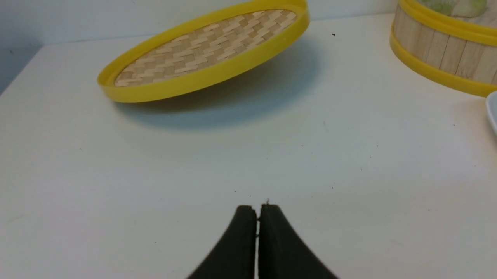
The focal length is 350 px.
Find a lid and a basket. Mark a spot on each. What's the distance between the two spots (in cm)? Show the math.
Lid: at (205, 50), depth ≈ 46.1 cm
Basket: at (439, 50), depth ≈ 38.5 cm
Gap in the image plane ≈ 26.5 cm
Depth gap = 46.1 − 38.5 = 7.6 cm
Total distance = √(gap in the image plane² + depth gap²) = √(26.5² + 7.6²) = 27.6 cm
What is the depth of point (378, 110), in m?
0.371
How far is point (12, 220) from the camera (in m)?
0.288
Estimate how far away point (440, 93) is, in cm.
38.7
